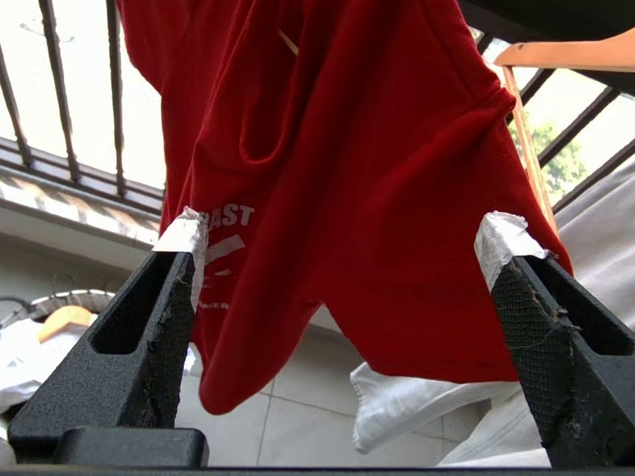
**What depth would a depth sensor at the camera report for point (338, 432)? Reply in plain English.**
From the lens, point (338, 432) is about 119.2cm away.

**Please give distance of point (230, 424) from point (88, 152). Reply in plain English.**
Measured point to point, point (230, 424) and point (88, 152) are 82.3cm apart.

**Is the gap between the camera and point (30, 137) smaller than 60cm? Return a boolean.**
false

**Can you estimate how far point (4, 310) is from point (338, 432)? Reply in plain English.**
The distance of point (338, 432) from point (4, 310) is about 95.3cm.

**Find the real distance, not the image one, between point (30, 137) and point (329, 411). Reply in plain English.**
Point (329, 411) lies at a distance from point (30, 137) of about 111.0cm.

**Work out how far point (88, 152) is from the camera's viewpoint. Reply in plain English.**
From the look of it, point (88, 152) is 112.8cm from the camera.

